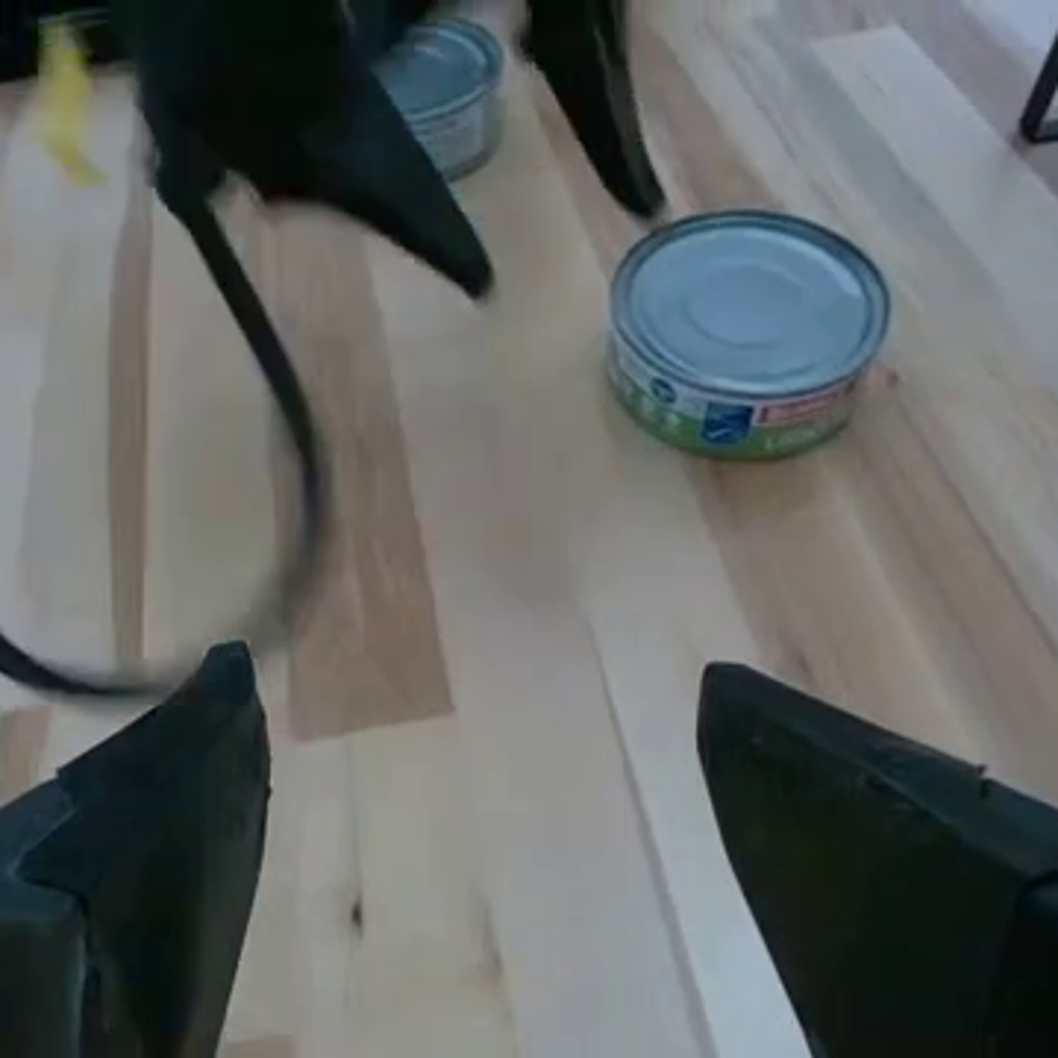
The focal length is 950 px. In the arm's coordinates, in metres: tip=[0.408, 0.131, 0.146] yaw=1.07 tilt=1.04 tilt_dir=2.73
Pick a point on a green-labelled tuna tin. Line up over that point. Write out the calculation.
Green-labelled tuna tin: at (747, 289)
Where the gripper would land: (545, 1000)
Offset right in the image ≈ 0.084 m
Offset up in the image ≈ 0.199 m
Image right, in the arm's axes = (cos(yaw), sin(yaw)) = (cos(1.07), sin(1.07)) = (0.480, 0.877)
Image up, in the arm's axes = (-sin(yaw), cos(yaw)) = (-0.877, 0.480)
Move = offset right × image right + offset up × image up = 0.084 × (0.480, 0.877) + 0.199 × (-0.877, 0.480) = (-0.134, 0.169) m
Goal = tip + move = (0.408, 0.131) + (-0.134, 0.169) = (0.274, 0.300) m
Distance to move = √((-0.134)² + 0.169²) = 0.216 m
Already lined up (within 0.02 m)? 0.216 ≥ 0.02, so no
